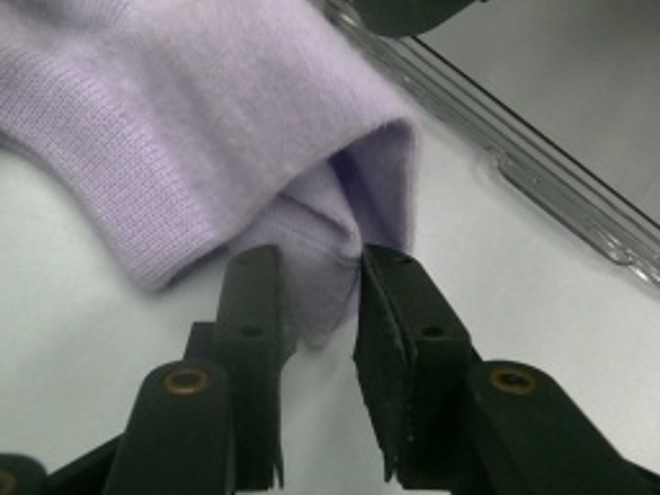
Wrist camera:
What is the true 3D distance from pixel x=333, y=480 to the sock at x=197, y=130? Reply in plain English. Looks like 6.9 centimeters.
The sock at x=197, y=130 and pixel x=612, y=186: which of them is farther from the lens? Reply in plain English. Pixel x=612, y=186 is deeper.
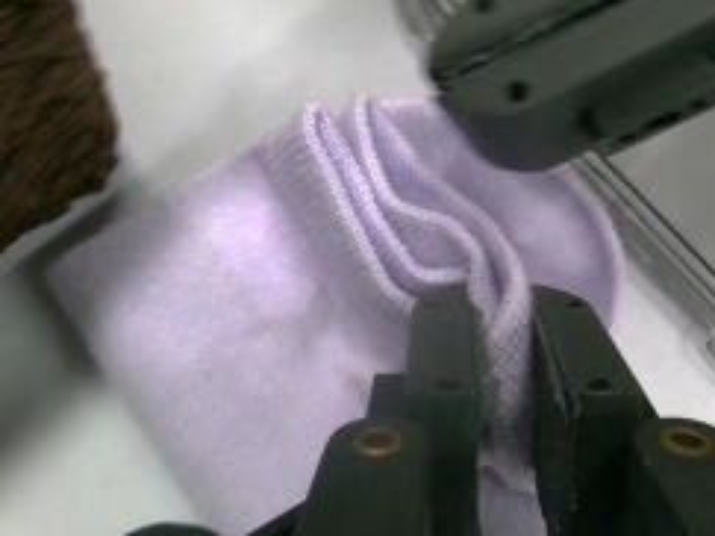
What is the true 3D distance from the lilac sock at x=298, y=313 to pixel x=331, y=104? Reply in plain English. Looks like 6.5 centimeters.
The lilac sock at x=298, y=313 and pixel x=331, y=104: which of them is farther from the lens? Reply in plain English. Pixel x=331, y=104 is deeper.
